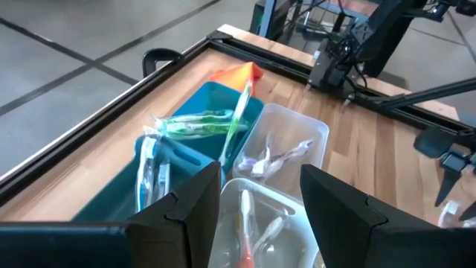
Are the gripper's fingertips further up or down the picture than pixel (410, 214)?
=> up
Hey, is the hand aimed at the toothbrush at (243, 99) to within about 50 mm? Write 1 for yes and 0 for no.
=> 1
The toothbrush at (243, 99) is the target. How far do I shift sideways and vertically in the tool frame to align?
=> left 4 mm / down 35 mm
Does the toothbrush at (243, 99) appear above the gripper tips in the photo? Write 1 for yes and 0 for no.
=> 1
